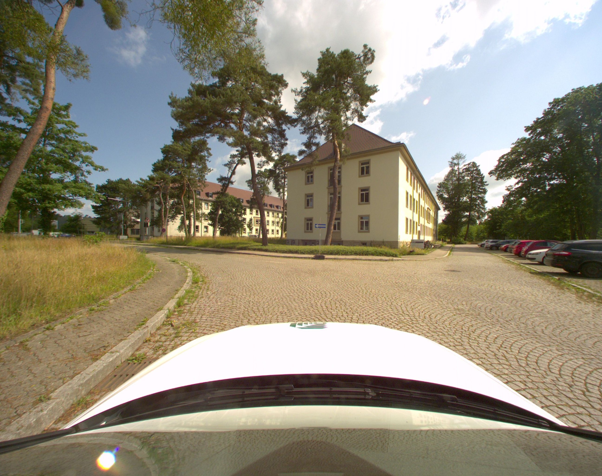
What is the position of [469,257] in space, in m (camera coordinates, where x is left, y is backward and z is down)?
(-13.03, -17.90, 1.65)

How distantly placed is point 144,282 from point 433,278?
960cm

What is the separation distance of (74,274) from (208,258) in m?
10.4

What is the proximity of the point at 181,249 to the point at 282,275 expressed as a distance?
62.2 ft

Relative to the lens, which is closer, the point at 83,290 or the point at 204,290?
the point at 83,290

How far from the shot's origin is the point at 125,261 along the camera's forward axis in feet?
23.3

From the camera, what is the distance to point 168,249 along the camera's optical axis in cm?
2383

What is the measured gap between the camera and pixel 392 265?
12873 millimetres

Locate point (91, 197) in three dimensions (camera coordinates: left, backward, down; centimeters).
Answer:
(2175, -2292, -389)

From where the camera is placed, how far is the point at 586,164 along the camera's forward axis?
33991 mm

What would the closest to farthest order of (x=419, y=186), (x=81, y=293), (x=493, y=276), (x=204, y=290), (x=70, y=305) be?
1. (x=70, y=305)
2. (x=81, y=293)
3. (x=204, y=290)
4. (x=493, y=276)
5. (x=419, y=186)

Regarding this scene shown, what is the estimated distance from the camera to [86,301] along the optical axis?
14.4 ft

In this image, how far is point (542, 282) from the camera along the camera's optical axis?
807cm

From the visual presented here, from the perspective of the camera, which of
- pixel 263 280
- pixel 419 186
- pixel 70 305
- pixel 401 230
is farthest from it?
pixel 419 186

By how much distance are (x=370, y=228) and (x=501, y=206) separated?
69.7m

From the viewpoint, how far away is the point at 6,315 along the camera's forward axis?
3289 millimetres

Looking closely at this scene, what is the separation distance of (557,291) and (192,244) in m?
29.0

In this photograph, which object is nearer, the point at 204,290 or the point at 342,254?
the point at 204,290

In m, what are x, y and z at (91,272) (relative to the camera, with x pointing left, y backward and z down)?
(5.20, -5.49, 0.87)

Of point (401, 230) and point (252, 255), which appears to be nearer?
point (252, 255)

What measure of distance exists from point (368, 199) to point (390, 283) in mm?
29131

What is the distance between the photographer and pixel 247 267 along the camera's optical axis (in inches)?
428

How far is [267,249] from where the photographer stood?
20.1m
